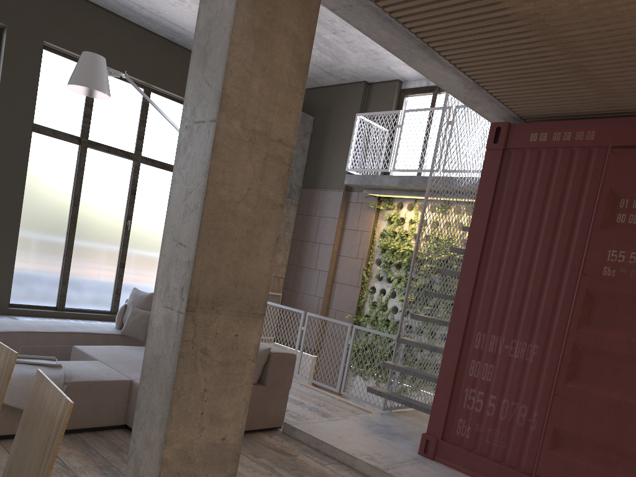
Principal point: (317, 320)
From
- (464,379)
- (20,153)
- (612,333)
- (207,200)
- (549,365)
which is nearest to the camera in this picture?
(207,200)

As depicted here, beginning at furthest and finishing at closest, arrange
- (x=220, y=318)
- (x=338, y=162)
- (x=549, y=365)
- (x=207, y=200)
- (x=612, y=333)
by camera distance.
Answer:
(x=338, y=162) → (x=549, y=365) → (x=612, y=333) → (x=220, y=318) → (x=207, y=200)

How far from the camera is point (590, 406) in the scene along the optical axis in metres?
4.14

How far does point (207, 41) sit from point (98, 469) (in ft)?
9.28

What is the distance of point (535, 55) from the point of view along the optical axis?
3.52 metres

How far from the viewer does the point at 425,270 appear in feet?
29.0

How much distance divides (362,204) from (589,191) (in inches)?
231

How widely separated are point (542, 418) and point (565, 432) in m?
0.21

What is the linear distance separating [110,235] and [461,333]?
7216 millimetres

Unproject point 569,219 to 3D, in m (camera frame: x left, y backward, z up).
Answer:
(-2.02, -4.37, 0.81)

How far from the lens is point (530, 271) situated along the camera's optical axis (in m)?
4.57

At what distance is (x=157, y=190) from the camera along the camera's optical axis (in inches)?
405

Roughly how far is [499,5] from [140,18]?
784 centimetres

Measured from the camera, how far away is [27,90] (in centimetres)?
826

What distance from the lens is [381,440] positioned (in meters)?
5.36

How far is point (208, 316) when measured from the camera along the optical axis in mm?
2839

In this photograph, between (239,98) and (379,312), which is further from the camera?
(379,312)

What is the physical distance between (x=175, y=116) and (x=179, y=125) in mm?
175

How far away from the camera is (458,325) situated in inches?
195

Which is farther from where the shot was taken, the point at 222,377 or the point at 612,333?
the point at 612,333

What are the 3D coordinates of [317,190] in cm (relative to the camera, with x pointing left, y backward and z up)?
(2, -1052, 250)

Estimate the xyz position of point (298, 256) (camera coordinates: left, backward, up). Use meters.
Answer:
(0.39, -10.77, 1.27)

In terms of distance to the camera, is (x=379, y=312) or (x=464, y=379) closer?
(x=464, y=379)
